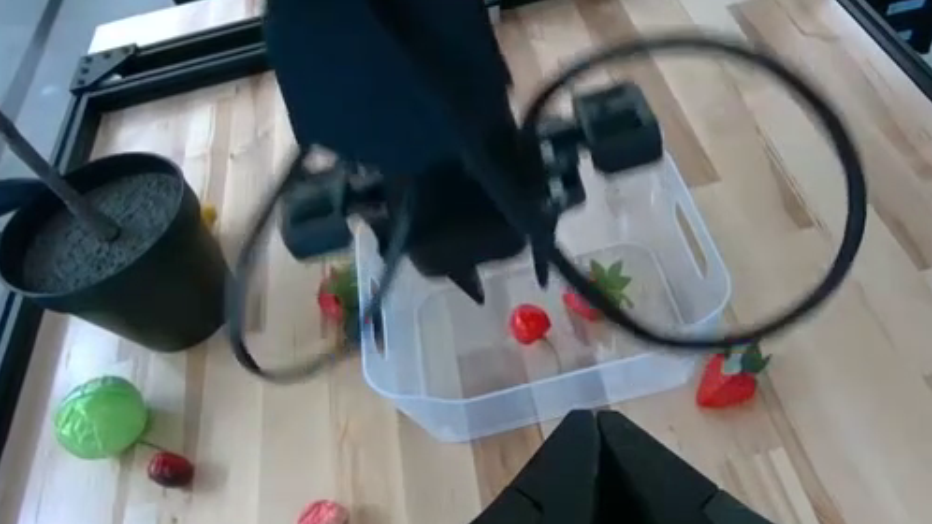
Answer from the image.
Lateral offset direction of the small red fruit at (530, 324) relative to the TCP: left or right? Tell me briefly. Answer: Hmm, left.
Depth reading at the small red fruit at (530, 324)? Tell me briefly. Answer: 39.1 centimetres, roughly.
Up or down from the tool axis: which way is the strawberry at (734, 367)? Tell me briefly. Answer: It's down.
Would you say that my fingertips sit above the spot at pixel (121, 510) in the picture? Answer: Yes.
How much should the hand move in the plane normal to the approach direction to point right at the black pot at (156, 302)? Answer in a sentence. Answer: It's 26.0 centimetres left and 5.3 centimetres down in the gripper's frame.
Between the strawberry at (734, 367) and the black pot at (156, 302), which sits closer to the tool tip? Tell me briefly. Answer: The answer is the strawberry.
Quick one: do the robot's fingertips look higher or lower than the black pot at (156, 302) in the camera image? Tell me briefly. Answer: In the camera image, the robot's fingertips appear lower than the black pot at (156, 302).
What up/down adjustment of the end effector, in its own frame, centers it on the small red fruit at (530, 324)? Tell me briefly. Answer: Move 7.0 centimetres down.
